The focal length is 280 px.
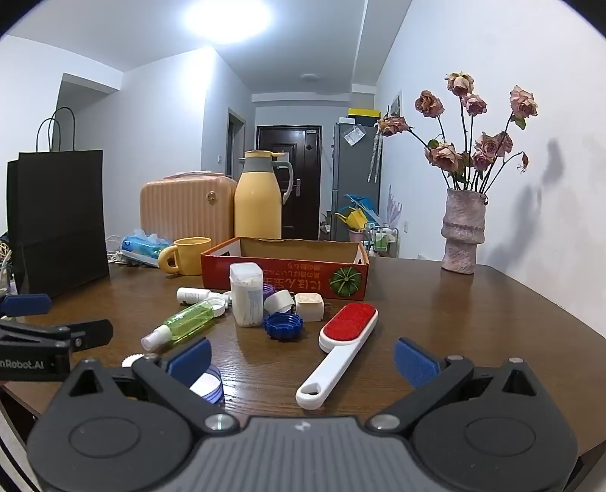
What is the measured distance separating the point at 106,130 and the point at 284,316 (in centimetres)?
387.4

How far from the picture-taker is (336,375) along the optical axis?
26.7cm

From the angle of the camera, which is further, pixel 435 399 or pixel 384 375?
pixel 384 375

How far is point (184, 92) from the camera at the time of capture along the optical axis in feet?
8.16

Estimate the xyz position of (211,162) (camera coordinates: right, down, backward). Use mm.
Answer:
(-1088, -1299, -2999)

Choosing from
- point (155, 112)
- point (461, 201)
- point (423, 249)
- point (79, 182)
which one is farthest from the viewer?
point (155, 112)

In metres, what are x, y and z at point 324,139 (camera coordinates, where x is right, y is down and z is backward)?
(0.351, -2.314, -4.495)

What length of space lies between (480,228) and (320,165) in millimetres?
4332

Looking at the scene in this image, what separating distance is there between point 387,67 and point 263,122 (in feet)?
8.87

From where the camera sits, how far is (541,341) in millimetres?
339

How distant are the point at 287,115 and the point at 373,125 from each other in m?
2.12

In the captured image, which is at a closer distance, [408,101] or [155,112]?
[408,101]

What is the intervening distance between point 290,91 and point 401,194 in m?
3.25

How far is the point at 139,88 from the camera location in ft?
8.11

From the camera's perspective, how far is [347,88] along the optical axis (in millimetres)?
3752

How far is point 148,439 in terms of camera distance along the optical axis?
0.04 m

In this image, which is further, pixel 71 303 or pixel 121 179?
pixel 121 179

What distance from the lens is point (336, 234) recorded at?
10.990 feet

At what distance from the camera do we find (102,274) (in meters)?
0.59

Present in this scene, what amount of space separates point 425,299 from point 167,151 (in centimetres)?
314.2

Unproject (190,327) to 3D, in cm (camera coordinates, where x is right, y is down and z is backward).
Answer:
(-15.7, 7.6, -36.5)

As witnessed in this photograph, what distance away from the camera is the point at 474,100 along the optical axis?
463mm

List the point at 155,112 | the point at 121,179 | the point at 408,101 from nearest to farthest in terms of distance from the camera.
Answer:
the point at 408,101
the point at 155,112
the point at 121,179
